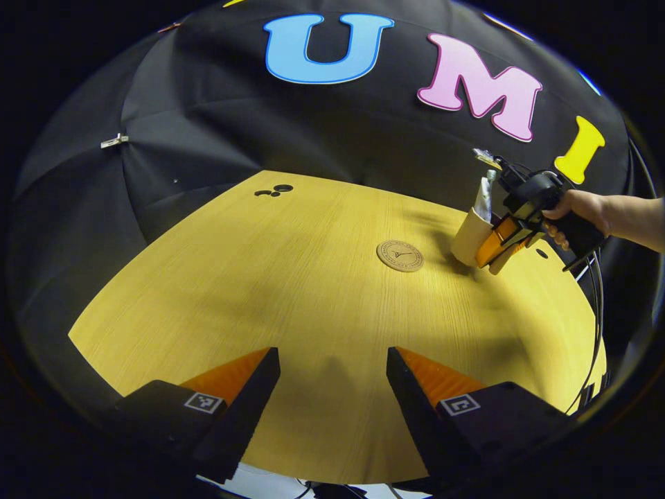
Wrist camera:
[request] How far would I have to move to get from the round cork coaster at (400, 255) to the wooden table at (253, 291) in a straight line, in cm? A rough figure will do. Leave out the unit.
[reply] 26
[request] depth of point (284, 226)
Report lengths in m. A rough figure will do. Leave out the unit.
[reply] 0.42
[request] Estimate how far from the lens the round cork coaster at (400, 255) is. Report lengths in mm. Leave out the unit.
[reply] 390
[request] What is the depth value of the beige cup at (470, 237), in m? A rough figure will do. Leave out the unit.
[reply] 0.34
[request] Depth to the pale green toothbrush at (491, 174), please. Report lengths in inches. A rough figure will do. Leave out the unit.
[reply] 11
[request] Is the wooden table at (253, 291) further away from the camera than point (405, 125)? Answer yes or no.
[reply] no
